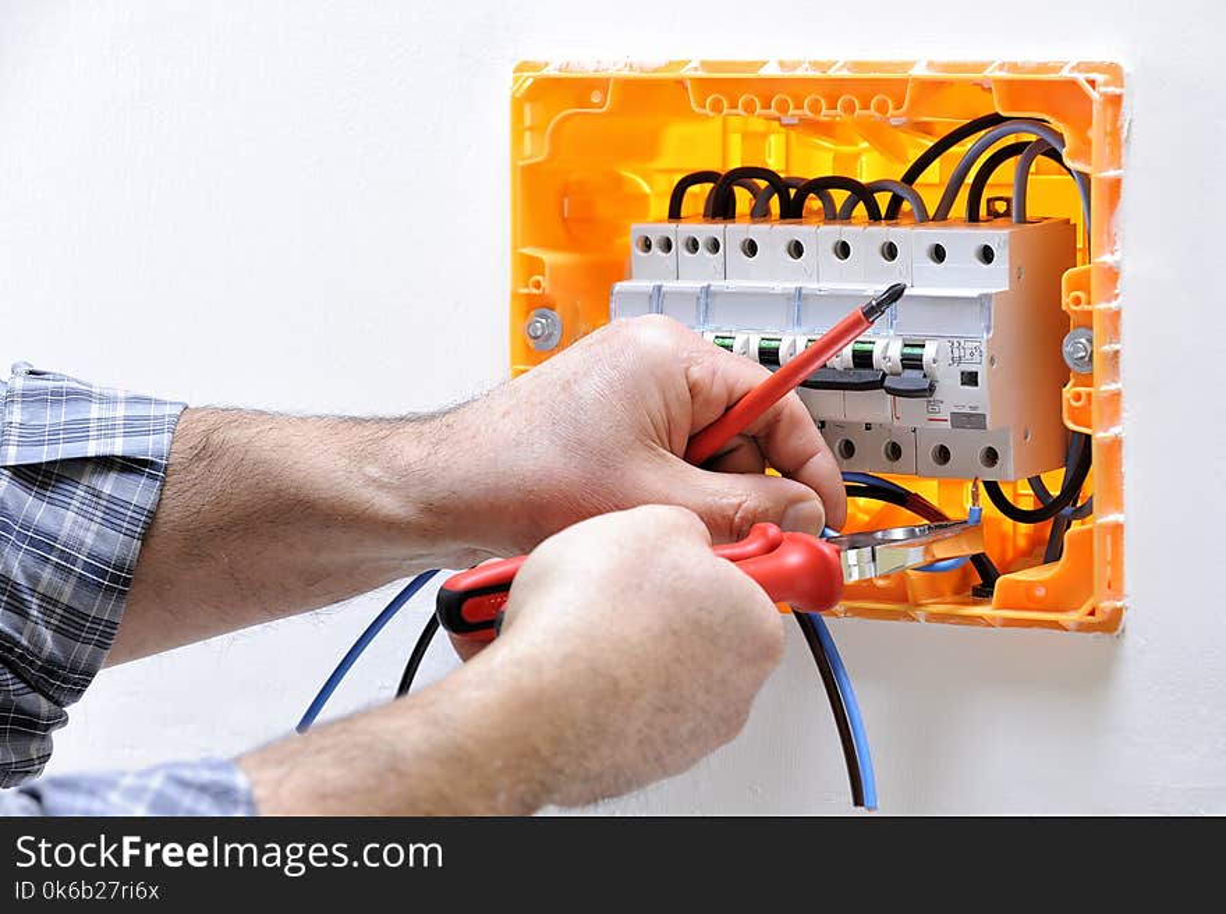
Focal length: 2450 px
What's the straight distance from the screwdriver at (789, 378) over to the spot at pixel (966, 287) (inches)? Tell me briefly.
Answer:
About 3.1 inches, straight-line.
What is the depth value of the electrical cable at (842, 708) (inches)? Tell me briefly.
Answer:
I'd estimate 35.5 inches.
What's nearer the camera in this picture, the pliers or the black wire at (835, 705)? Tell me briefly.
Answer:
The pliers, I think.
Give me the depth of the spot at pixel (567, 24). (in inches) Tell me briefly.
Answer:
Its depth is about 37.3 inches.
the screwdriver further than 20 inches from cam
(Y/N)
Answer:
Y
